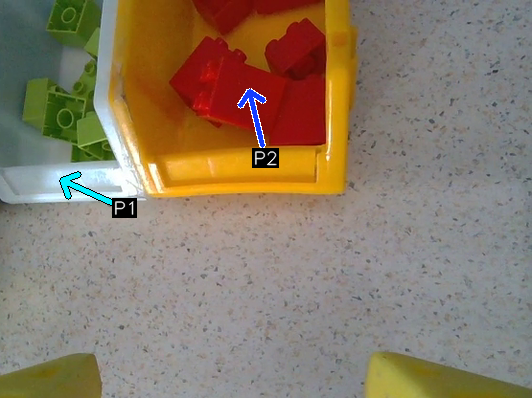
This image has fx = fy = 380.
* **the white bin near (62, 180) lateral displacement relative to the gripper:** 11.1 cm to the left
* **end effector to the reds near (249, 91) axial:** 14.6 cm
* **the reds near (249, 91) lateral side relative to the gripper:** right
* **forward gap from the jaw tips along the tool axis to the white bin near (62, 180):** 17.1 cm
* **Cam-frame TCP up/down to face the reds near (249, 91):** up
